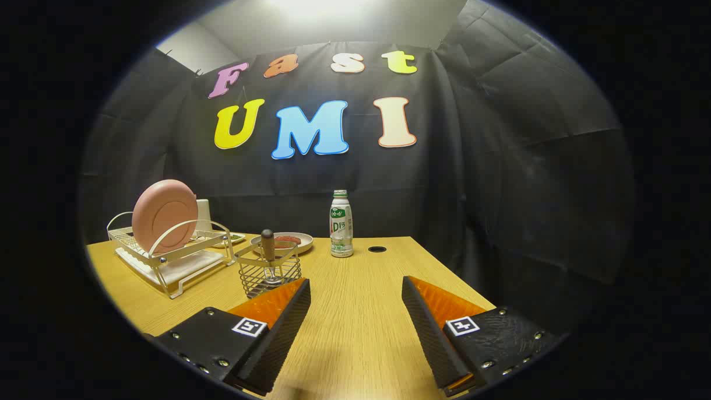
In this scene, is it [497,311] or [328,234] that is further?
[328,234]

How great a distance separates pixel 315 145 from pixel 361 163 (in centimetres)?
22.1

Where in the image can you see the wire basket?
[270,276]

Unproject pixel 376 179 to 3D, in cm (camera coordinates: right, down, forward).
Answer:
(8.6, -9.4, 76.9)

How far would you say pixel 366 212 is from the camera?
0.77 meters

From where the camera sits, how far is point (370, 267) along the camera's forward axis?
1.365 ft

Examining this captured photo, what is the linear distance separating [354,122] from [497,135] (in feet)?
1.95

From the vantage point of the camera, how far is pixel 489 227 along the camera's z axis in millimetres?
548

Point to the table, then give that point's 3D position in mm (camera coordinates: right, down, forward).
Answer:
(354, 315), at (-2, 185, 222)

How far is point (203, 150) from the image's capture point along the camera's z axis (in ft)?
2.54

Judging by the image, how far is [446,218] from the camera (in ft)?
2.37

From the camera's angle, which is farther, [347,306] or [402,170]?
[402,170]

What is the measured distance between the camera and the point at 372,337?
0.548 ft

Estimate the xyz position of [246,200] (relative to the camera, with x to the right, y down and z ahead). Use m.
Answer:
(-0.498, -0.002, 0.776)

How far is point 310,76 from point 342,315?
3.679ft

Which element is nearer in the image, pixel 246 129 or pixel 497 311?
pixel 497 311

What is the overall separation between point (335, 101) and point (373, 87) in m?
0.21

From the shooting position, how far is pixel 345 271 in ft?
1.30

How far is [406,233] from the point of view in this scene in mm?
756

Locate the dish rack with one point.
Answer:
[173, 262]
